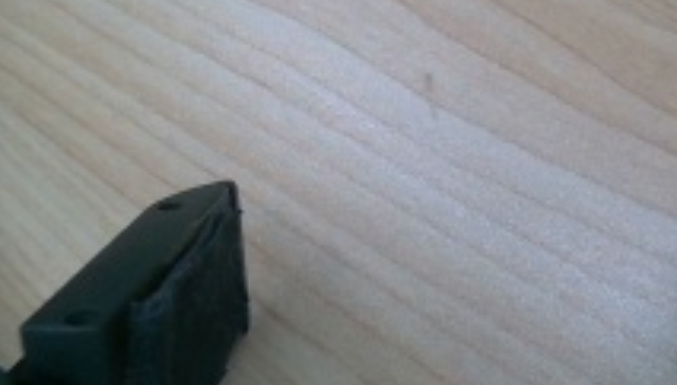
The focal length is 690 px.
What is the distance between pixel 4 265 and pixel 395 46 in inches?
2.91

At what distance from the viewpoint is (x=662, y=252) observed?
0.102m

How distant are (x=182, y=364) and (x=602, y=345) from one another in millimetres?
59

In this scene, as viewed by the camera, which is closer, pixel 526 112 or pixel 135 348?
pixel 135 348

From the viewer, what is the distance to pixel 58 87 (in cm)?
13.2

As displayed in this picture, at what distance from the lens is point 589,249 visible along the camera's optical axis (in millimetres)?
104

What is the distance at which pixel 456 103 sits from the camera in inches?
4.72

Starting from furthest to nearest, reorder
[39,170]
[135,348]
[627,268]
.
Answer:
[39,170] > [627,268] > [135,348]

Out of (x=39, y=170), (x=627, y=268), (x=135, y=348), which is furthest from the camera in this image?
(x=39, y=170)

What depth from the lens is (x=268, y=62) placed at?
0.129m

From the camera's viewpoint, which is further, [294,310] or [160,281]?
[294,310]

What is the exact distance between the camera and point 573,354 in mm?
97

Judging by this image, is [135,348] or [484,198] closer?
[135,348]

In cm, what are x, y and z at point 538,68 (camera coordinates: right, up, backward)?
(3.6, 2.3, -12.1)

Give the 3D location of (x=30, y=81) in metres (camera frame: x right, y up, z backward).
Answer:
(-0.055, 0.020, -0.134)

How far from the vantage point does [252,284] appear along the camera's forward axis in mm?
109

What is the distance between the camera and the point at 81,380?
0.062m

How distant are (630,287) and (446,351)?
0.030 m

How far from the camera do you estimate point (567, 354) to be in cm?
9.7

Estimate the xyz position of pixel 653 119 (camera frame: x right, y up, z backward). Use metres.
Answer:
(0.055, 0.013, -0.113)

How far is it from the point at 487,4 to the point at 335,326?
0.068 m

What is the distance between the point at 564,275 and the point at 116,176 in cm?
7.5
